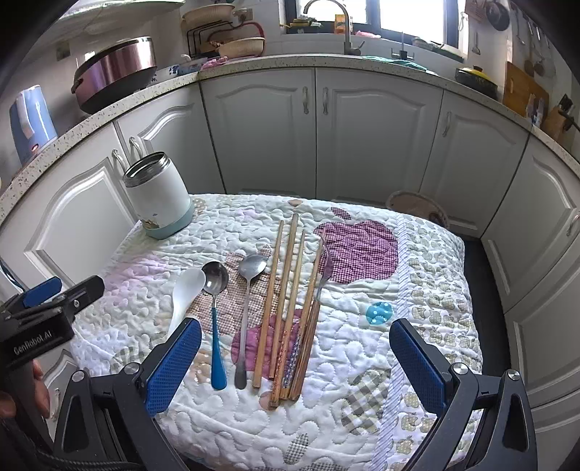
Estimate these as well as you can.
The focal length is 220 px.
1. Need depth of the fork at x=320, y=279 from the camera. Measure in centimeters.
27.7 cm
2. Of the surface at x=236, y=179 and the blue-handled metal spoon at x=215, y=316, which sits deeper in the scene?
the surface at x=236, y=179
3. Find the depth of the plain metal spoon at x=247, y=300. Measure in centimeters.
26.2 cm
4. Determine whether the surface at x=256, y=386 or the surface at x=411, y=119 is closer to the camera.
the surface at x=256, y=386
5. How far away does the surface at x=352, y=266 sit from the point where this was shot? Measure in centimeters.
28.7 cm
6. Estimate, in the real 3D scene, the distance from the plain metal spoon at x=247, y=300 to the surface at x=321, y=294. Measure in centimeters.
8.9 cm
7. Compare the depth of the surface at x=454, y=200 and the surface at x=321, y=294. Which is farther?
the surface at x=454, y=200
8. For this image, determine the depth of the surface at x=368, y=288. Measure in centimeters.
26.3 cm
